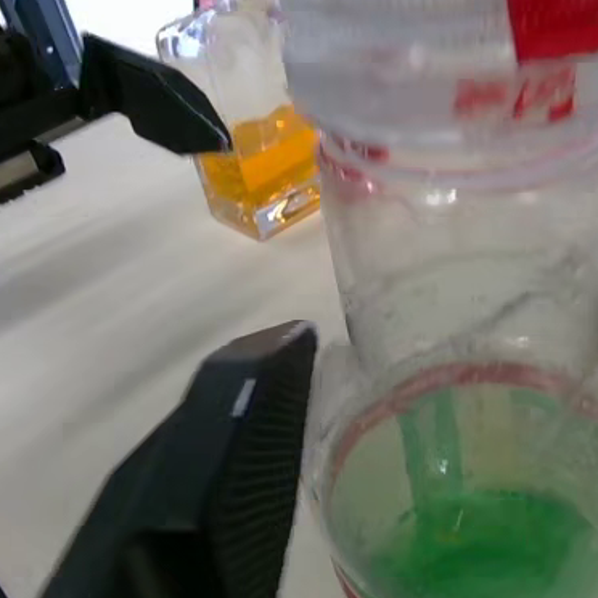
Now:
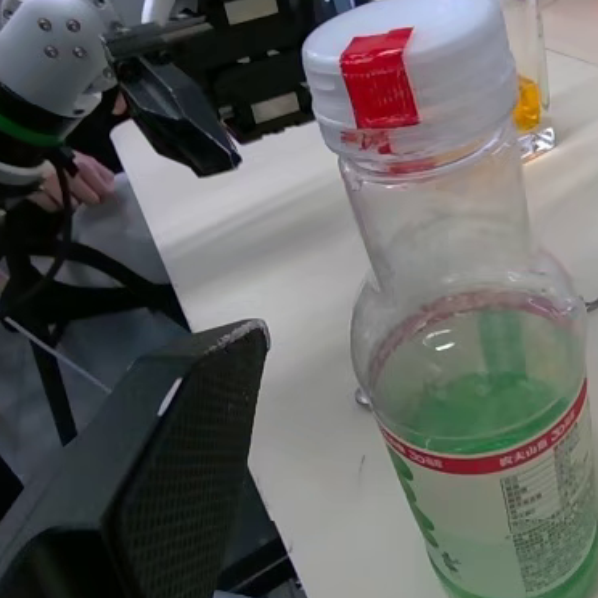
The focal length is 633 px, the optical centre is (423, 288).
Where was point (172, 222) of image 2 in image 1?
out of view
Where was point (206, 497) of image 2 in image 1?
on the gripper
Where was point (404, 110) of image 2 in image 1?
moved
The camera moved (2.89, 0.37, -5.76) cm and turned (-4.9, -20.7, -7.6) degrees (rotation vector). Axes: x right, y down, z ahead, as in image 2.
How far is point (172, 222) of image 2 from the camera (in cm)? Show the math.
Match in image 1: out of view, so can't triangulate
Depth by eye ≈ 49.2 cm
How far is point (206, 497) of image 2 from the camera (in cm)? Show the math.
Match in image 1: it moves with the camera, so can't triangulate
Depth by eye ≈ 7.6 cm
